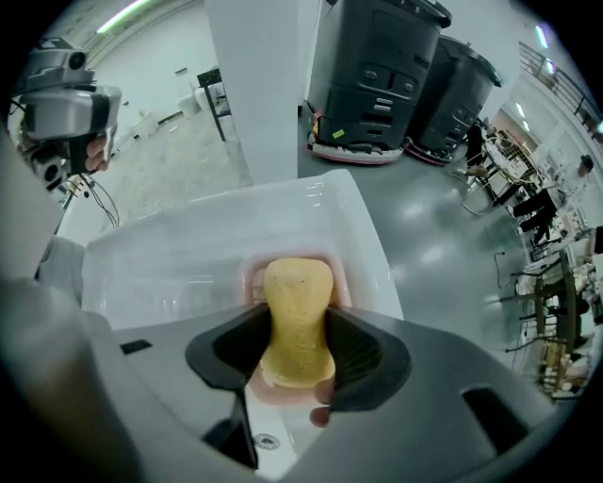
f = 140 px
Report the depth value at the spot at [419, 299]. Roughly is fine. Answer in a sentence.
That's 0.60 metres.
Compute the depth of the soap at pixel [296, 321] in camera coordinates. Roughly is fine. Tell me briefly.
Around 0.08 metres.
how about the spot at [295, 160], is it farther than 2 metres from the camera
no
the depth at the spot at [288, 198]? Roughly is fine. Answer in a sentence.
The spot at [288, 198] sits about 0.14 metres away.
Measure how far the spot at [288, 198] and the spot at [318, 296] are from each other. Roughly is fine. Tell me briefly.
Just about 0.10 metres.
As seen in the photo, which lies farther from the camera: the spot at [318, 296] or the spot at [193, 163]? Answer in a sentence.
That would be the spot at [193, 163].
